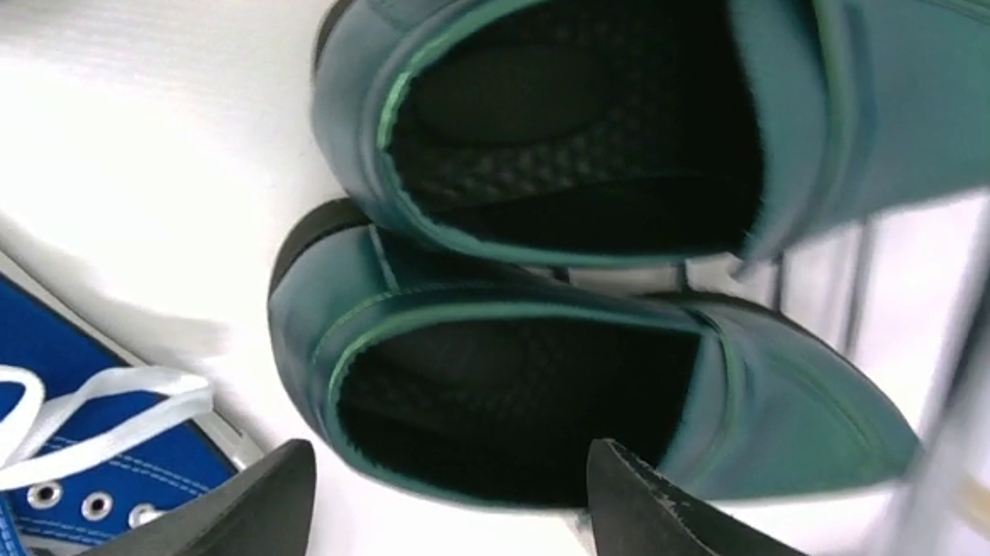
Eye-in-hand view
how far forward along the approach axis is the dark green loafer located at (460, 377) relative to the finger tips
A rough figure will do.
approximately 8 centimeters
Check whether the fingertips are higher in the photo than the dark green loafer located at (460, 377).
nope
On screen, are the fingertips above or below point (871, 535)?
above
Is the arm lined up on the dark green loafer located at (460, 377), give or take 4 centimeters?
nope
